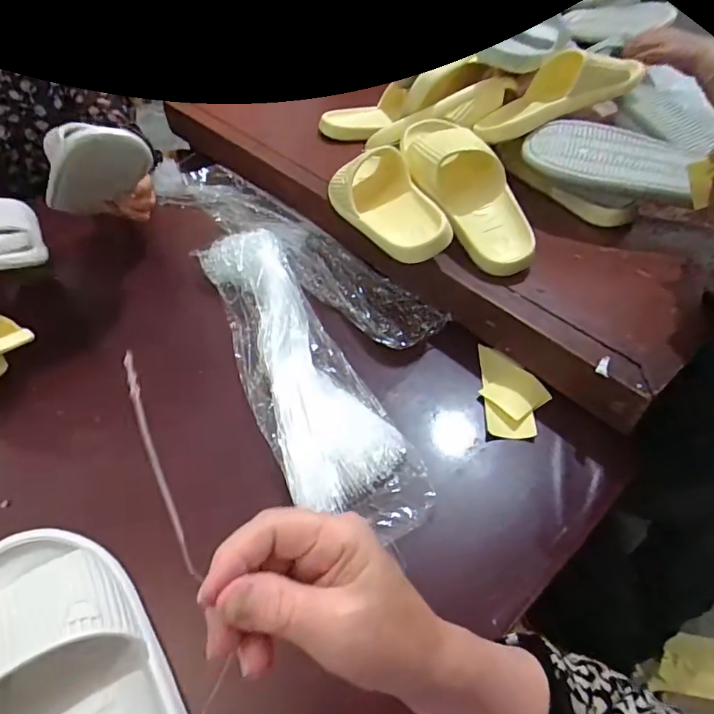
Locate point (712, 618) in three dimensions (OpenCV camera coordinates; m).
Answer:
(0.917, 0.674, 1.284)

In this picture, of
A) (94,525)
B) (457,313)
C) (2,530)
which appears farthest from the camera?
(457,313)

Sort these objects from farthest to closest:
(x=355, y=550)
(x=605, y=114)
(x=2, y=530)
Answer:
(x=605, y=114)
(x=2, y=530)
(x=355, y=550)

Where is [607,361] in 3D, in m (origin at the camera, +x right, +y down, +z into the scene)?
(0.254, 0.005, 0.505)

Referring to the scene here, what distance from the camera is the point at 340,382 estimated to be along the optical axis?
57.4 centimetres

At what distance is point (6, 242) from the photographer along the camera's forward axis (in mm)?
554

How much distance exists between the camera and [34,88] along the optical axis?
896 mm

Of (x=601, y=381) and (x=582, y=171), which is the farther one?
(x=582, y=171)

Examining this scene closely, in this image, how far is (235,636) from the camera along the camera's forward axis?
0.22 m

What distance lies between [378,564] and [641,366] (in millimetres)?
399

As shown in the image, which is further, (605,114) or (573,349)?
(605,114)

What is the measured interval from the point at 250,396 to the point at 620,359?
39.5cm

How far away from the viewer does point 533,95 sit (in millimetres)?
720

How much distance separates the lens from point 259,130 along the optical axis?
2.916 ft

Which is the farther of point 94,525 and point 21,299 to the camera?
point 21,299

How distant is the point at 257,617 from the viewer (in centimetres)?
21.0

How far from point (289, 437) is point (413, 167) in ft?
1.24

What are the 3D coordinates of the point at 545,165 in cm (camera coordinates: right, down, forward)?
(25.3, -25.7, 66.7)

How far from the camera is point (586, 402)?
538 millimetres

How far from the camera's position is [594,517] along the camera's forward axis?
0.50 meters

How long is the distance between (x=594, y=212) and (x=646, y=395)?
0.30m

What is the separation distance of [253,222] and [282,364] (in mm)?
297

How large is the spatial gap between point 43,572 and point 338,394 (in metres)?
0.31
